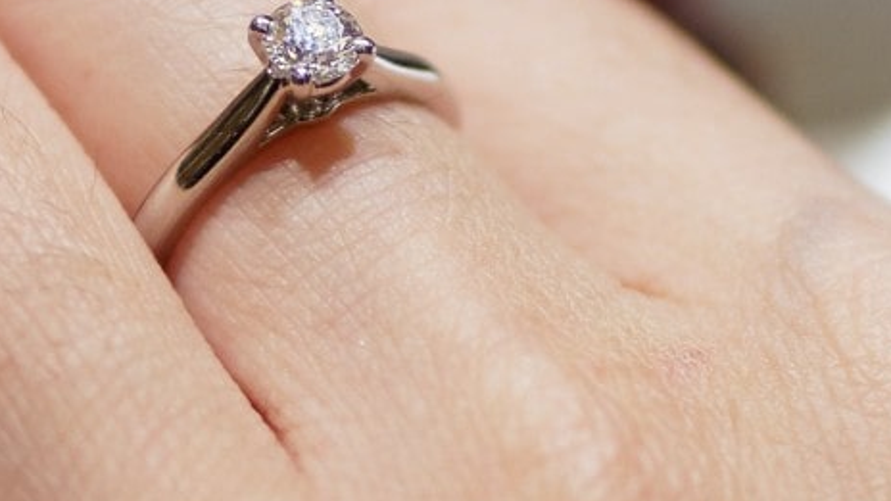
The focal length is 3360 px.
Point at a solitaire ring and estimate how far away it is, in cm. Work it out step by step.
Pixel: (283, 100)
Endpoints: (133, 217), (367, 35)
Span in the image = √((367 - 133)² + (217 - 35)²) = 296 px
Actual span ≈ 1.6 cm
Distance = focal length × actual span / span in the image = 3360 × 1.6 / 296 = 18.2 cm
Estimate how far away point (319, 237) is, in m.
0.180
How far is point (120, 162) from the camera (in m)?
0.184
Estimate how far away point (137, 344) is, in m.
0.174
